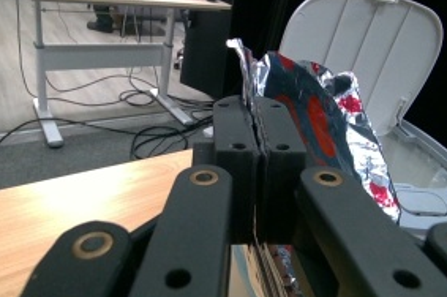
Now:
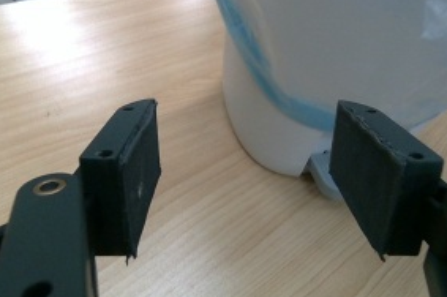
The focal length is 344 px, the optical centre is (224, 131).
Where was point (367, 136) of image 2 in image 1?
on the gripper
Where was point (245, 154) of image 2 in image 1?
out of view
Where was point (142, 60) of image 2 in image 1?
hidden
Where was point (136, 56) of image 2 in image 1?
hidden
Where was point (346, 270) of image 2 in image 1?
out of view
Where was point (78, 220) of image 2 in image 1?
on the gripper
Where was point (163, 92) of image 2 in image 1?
hidden
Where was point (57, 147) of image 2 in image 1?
out of view
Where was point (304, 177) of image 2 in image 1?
out of view
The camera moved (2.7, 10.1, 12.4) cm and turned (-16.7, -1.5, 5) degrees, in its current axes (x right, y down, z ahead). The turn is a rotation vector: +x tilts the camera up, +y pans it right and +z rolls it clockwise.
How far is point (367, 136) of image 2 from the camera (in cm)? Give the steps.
In image 1: it moves with the camera, so can't triangulate
Depth by eye ~ 9.2 cm
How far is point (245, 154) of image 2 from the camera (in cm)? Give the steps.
In image 1: out of view, so can't triangulate
Depth by eye ~ 30.4 cm
